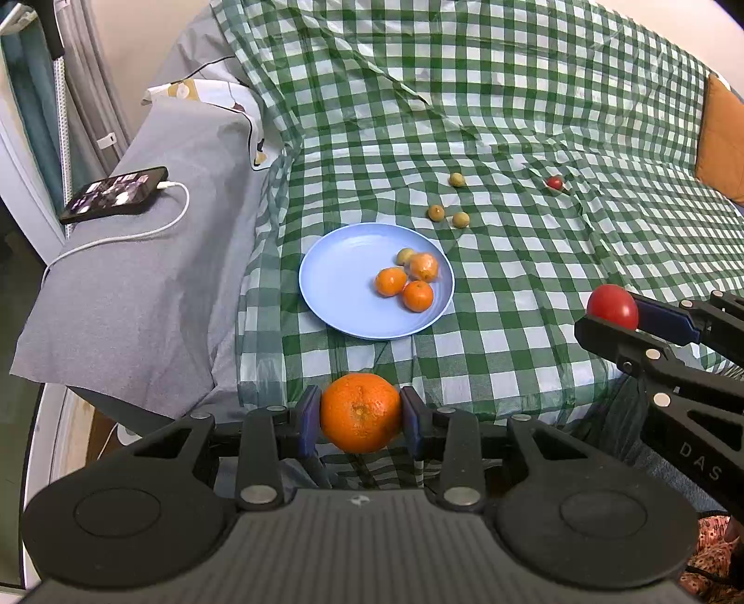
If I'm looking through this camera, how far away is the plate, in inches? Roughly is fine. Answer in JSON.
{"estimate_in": 17}
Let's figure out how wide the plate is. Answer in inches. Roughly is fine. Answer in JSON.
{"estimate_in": 8}
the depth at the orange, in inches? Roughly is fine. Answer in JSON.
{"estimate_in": 5}
